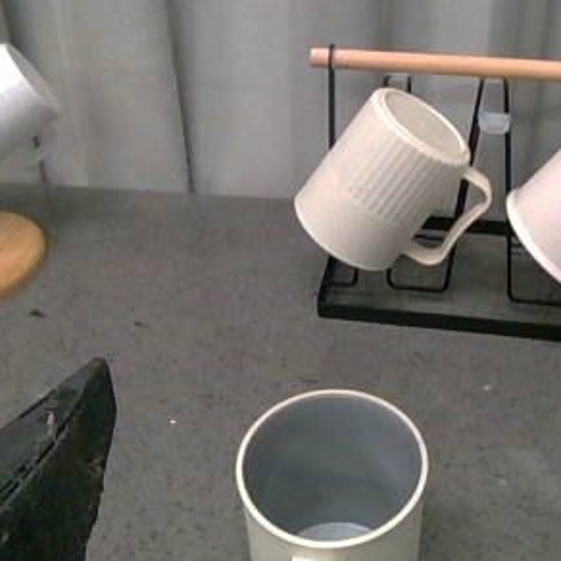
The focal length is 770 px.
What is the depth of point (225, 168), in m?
0.700
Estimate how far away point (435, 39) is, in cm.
62.4
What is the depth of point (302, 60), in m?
0.617
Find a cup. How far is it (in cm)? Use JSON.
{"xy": [331, 515], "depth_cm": 40.2}
